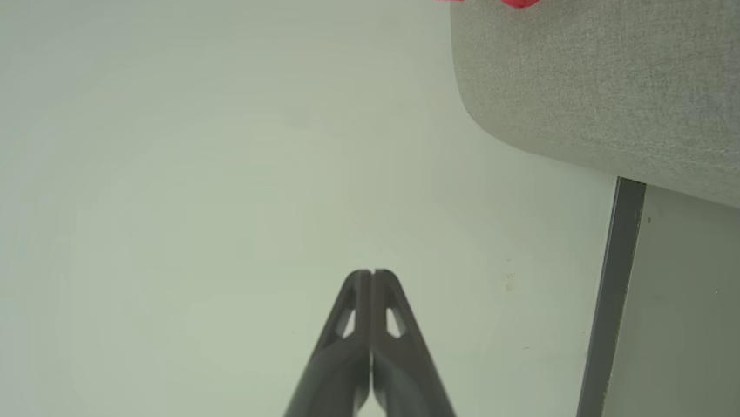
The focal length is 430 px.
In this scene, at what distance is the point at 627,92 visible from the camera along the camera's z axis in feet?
0.697

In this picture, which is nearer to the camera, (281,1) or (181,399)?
(281,1)

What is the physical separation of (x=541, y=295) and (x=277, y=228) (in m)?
0.444

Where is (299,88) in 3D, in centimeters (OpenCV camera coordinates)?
(-8.9, -15.4, 58.2)

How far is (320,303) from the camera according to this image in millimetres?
664

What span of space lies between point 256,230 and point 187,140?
0.147m

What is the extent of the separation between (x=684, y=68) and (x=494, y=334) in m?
0.599

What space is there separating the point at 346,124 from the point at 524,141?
275 mm

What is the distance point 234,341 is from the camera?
0.669 m

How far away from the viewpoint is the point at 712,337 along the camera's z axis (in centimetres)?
51.8

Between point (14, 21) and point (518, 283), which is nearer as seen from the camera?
point (14, 21)

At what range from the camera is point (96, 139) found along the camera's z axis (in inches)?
22.64

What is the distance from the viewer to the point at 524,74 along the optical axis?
0.314m

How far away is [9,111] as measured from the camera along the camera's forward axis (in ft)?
1.815

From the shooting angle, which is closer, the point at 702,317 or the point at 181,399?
the point at 702,317

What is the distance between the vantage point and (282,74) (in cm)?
57.6

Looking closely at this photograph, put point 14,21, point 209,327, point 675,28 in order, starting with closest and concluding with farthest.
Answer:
point 675,28
point 14,21
point 209,327

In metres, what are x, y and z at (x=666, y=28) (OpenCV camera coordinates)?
(0.124, -0.075, 0.178)

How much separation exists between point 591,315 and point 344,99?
546 millimetres

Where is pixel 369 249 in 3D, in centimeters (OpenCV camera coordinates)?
(0.1, 6.3, 64.6)

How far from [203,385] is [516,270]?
21.65 inches

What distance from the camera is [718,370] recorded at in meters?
0.505

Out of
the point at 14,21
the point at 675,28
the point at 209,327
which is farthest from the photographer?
the point at 209,327
